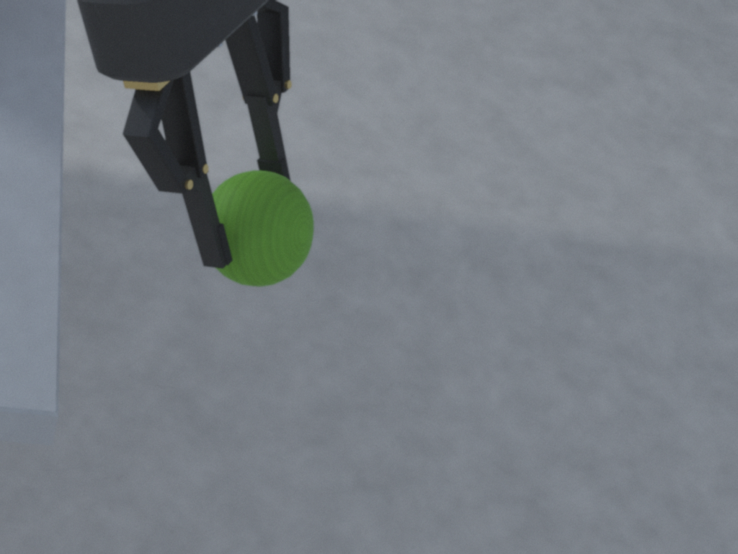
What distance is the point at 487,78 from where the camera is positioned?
256.7 cm

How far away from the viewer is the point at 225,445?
1868 mm

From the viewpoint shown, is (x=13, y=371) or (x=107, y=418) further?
(x=107, y=418)

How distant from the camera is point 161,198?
2148 mm

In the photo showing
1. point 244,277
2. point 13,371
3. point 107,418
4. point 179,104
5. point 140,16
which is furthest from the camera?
point 107,418

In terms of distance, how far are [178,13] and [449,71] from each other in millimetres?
1843

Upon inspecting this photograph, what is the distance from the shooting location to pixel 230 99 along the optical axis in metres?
2.34

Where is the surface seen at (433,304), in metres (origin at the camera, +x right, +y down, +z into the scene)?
(0.084, 0.036, 2.144)

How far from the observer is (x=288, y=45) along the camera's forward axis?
856 mm

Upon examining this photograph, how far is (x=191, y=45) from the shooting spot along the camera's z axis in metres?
0.74

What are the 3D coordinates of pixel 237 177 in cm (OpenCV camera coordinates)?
(-6.7, -5.1, 84.3)

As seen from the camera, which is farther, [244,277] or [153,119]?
[244,277]

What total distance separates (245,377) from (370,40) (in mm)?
786

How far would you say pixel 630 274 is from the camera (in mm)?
2306

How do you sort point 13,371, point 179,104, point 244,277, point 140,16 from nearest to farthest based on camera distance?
point 140,16, point 179,104, point 244,277, point 13,371

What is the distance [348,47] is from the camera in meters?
2.52

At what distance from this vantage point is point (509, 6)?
2.75 metres

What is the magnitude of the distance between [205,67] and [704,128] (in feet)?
2.68

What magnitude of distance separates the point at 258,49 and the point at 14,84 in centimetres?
39.6

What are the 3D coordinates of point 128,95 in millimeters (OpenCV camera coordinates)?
(-333, -251, 2285)

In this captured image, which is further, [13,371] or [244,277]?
[13,371]

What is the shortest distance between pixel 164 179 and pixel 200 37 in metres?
0.07

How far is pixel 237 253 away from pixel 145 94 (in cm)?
10.5
